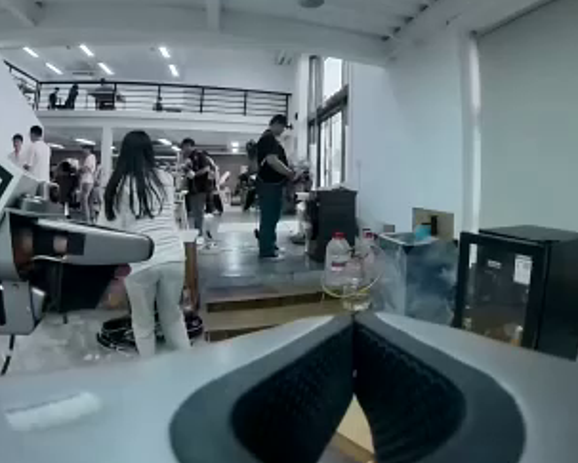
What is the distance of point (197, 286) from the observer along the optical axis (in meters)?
2.804

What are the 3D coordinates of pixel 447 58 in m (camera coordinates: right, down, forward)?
(1.330, -1.479, 1.935)

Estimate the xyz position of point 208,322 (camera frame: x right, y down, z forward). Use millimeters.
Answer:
(-674, 767, 2467)

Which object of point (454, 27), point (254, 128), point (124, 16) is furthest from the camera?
point (254, 128)

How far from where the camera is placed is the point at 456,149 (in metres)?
1.994

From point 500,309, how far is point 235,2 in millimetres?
3026

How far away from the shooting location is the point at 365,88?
3416 millimetres

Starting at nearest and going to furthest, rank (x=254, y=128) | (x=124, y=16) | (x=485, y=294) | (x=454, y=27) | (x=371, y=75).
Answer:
1. (x=485, y=294)
2. (x=454, y=27)
3. (x=124, y=16)
4. (x=371, y=75)
5. (x=254, y=128)

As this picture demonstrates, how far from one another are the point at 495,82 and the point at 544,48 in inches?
19.55

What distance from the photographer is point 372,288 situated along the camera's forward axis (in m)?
2.481

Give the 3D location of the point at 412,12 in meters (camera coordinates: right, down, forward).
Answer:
(1.103, -2.057, 2.045)

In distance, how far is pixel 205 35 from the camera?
2.331 m

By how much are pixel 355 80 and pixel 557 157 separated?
3043mm

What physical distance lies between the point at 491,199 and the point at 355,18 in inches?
85.40

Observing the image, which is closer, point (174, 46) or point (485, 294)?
point (485, 294)

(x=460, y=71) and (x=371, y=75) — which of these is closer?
(x=460, y=71)

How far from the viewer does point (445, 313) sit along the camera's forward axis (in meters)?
2.122

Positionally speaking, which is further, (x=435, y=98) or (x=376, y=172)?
(x=376, y=172)

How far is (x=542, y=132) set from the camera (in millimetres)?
1358

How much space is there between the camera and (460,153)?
1.963 metres

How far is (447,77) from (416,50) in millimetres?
616

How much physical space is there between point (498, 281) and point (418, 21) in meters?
2.488

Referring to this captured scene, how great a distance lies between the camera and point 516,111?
1.535 metres
